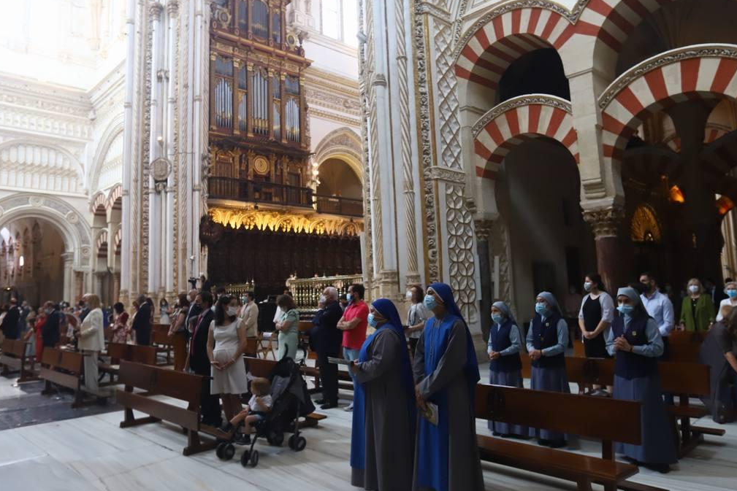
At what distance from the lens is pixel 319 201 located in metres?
18.8

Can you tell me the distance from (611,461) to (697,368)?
1.97 meters

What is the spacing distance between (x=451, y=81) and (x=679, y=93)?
12.9 feet

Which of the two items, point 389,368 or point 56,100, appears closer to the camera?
point 389,368

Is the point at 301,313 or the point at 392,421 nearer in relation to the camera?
the point at 392,421

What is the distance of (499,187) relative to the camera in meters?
11.1

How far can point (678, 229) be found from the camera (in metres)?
13.8

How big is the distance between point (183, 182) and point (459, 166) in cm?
854

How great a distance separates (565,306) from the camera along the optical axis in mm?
12116

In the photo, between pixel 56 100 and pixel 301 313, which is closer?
pixel 301 313

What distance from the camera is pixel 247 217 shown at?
16.7m

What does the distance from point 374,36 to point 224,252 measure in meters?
8.50

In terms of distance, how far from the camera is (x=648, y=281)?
18.8ft

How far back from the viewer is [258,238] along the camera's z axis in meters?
16.6

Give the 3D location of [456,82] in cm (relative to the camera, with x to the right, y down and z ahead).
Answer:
(167, -310, 1017)

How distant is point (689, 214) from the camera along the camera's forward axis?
1087cm

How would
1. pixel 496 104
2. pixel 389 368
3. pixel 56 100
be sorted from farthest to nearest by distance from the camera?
pixel 56 100 > pixel 496 104 > pixel 389 368

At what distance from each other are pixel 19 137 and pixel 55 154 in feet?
4.53

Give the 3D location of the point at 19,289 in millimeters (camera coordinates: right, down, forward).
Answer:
(-16717, 2082, 25923)

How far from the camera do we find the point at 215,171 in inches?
641

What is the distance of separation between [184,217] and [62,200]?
936cm

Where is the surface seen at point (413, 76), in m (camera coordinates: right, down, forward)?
(0.83, -3.12, 9.83)

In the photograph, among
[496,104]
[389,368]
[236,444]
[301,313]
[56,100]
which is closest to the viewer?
[389,368]
